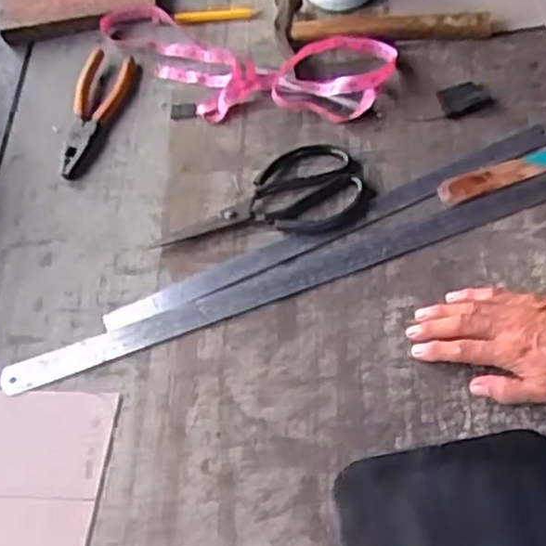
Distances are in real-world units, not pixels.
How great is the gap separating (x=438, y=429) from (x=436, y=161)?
0.963 feet

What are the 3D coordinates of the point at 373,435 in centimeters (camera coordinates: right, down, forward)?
(8.6, 13.8, 58.7)

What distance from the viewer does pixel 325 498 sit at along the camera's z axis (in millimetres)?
570

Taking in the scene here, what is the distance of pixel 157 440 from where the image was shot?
24.81 inches

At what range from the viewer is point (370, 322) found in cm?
64.9

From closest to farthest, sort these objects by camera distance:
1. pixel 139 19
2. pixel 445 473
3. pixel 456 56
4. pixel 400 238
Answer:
pixel 445 473 < pixel 400 238 < pixel 456 56 < pixel 139 19

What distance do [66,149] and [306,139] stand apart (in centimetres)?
25.6

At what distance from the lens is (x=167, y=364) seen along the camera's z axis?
665mm

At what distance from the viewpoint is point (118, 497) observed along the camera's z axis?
0.606m

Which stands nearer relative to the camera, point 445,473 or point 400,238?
point 445,473

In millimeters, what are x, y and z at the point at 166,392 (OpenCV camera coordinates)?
(-92, 109, 652)

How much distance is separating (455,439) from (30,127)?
0.582 m

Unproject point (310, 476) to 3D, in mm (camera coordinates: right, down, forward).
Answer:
(32, 169, 581)

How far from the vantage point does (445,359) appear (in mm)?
600

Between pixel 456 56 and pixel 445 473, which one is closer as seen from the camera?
pixel 445 473

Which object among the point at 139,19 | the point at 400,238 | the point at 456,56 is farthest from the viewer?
the point at 139,19

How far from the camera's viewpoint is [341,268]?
684mm

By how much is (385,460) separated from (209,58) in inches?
20.21

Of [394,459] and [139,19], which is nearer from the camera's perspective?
[394,459]

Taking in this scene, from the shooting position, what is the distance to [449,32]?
810 millimetres

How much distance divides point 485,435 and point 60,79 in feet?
2.079

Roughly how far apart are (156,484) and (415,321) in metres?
0.264

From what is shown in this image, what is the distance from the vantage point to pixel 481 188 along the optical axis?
70.0cm
